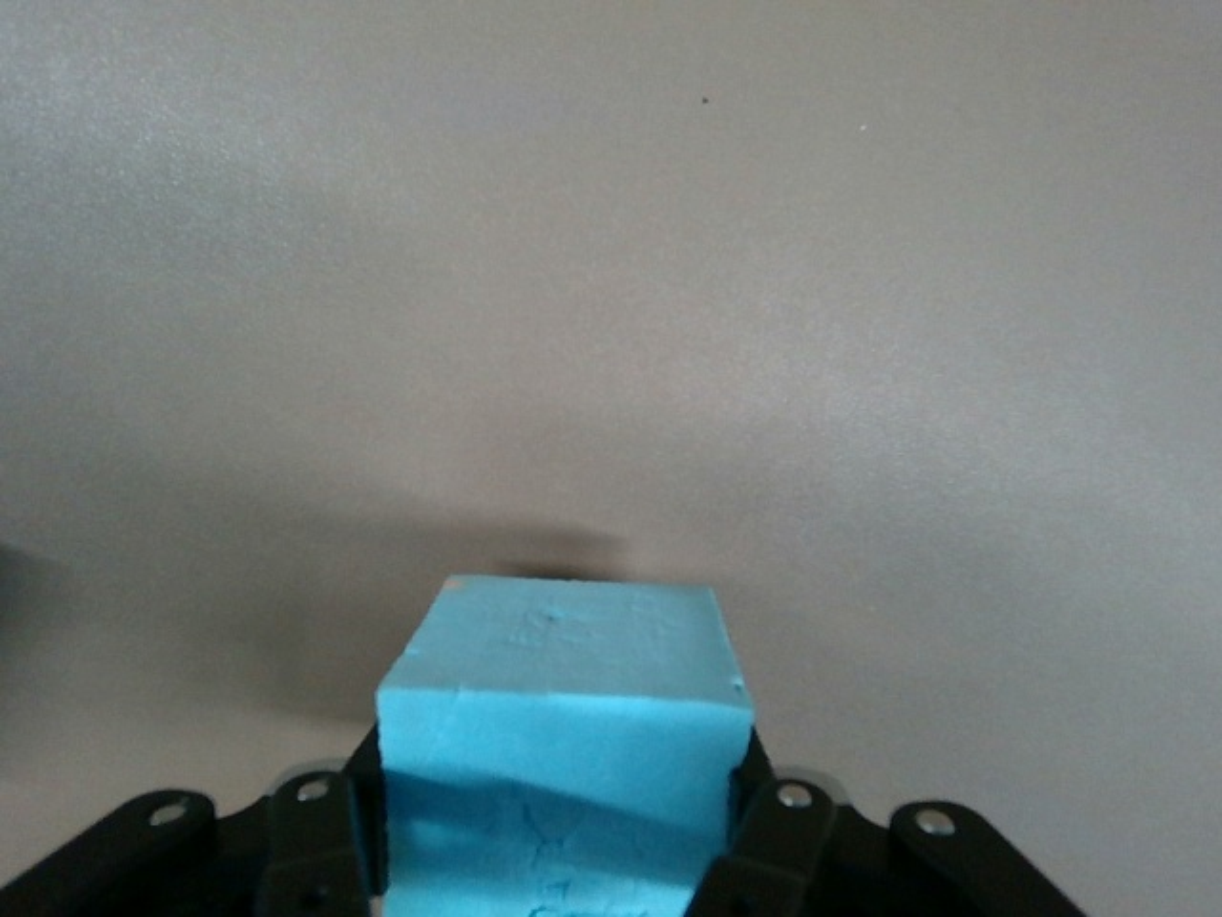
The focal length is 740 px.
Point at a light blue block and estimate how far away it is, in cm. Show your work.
Pixel: (566, 721)
Edge pixels: (380, 746), (745, 746)
Apparent span = 745 - 380 = 365 px
True span: about 6.2 cm
Distance from the camera = focal length * true span / apparent span = 740 * 6.2 / 365 = 12.6 cm
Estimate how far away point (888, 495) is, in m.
0.22
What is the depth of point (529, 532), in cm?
20.5
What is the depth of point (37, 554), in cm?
18.8
